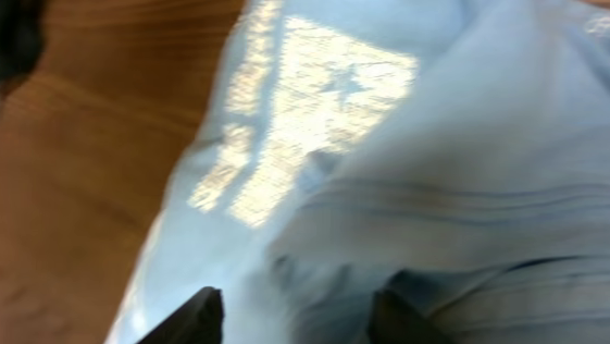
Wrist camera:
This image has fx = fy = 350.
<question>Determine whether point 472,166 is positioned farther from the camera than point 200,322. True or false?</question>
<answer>True</answer>
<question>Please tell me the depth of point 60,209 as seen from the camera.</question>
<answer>25.0cm</answer>
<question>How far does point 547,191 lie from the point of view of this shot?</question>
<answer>11.5cm</answer>
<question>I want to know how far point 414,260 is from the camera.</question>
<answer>11.9cm</answer>
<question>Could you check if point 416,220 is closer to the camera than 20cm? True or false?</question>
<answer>True</answer>
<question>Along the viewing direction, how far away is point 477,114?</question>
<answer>12.0cm</answer>
